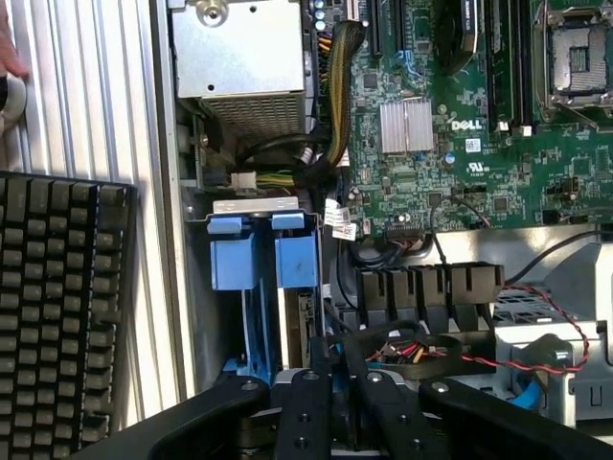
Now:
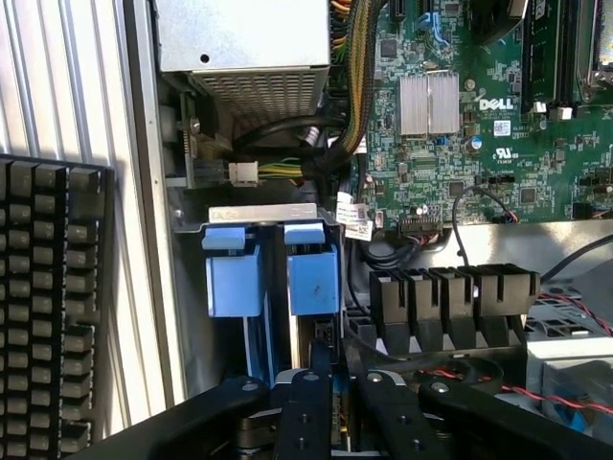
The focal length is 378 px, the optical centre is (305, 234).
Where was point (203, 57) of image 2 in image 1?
[210, 87]
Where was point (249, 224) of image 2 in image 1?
[245, 216]
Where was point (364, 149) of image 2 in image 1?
[347, 163]
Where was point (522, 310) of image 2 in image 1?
[489, 298]
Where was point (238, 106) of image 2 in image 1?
[240, 128]
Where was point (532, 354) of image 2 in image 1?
[500, 338]
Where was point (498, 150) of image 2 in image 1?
[471, 165]
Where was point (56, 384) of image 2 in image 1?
[81, 377]
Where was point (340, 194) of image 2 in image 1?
[327, 200]
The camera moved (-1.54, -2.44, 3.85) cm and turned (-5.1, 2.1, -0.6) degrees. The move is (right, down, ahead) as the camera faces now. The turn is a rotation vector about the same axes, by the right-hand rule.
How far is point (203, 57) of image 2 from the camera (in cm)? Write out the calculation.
Same point in image 1: (210, 87)
Lens distortion: small
With the camera's turn undone = (210, 87) rotated by (5.1, -2.1, 0.6) degrees = (193, 44)
Parallax in y = 44 − 57 = -13 px
Pixels from centre = 44 − 234 = -190 px
Depth = (focal length × move down − pixels from centre × move ahead) ÷ parallax = (378 × (-2.44) − (-190) × 3.85) ÷ (-13) = (-922.32 − (-731.5)) ÷ (-13) = -190.82 ÷ (-13) = 14.7 cm
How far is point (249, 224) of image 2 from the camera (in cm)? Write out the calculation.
Same point in image 1: (245, 216)
Lens distortion: small
With the camera's turn undone = (245, 216) rotated by (5.1, -2.1, 0.6) degrees = (231, 181)
Parallax in y = 181 − 224 = -43 px
Pixels from centre = 181 − 234 = -53 px
Depth = (focal length × move down − pixels from centre × move ahead) ÷ parallax = (378 × (-2.44) − (-53) × 3.85) ÷ (-43) = (-922.32 − (-204.05)) ÷ (-43) = -718.27 ÷ (-43) = 16.7 cm
